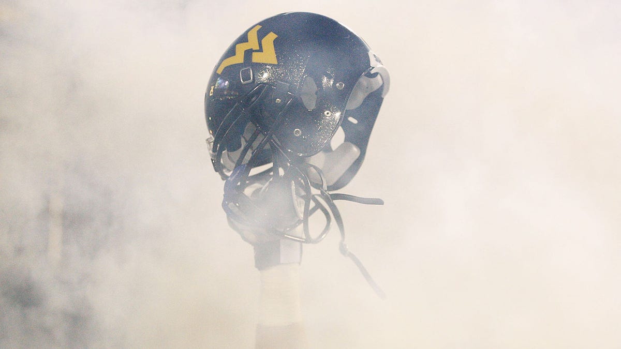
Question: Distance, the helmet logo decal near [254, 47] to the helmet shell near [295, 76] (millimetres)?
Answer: My estimate is 81 millimetres.

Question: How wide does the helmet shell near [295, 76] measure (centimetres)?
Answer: I'd say 21.1 centimetres.

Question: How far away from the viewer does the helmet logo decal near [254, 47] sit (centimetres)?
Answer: Estimated at 117.6 centimetres.

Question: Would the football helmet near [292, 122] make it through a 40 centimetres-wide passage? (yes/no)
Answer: yes

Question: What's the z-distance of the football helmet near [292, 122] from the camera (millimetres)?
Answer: Roughly 1146 millimetres.

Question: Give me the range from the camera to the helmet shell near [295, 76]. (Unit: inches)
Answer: I'd estimate 45.3 inches.

